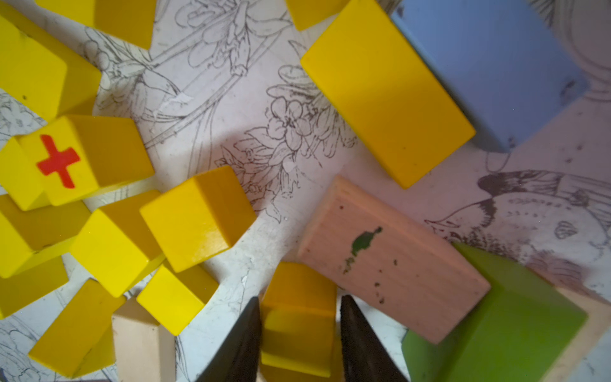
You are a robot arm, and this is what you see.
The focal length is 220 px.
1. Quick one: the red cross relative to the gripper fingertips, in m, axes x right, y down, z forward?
-0.100, -0.059, -0.008
